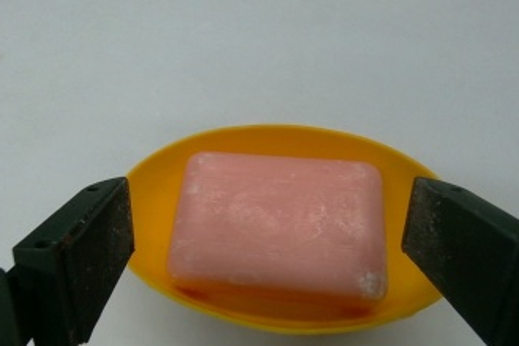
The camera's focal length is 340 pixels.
I need the width of the soap bar at (278,233). Measure in m. Round it.
0.05 meters
how long the soap bar at (278,233) is? Measure in m. Round it.
0.07 meters
